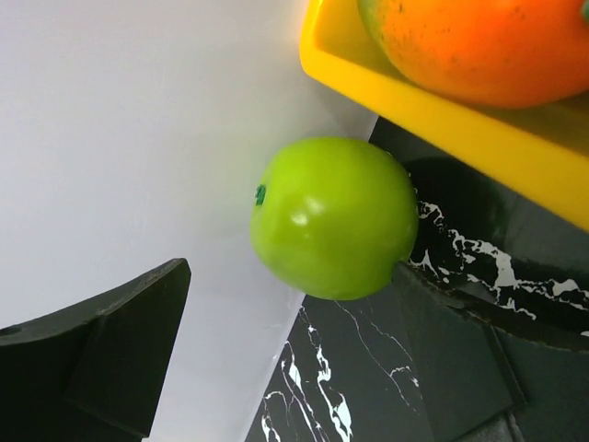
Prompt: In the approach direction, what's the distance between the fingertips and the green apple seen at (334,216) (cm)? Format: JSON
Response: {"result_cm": 1.2}

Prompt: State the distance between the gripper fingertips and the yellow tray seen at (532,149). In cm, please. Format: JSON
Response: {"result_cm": 9.7}

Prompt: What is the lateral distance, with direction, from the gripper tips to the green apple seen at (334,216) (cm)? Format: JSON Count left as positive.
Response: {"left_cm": -1.7}

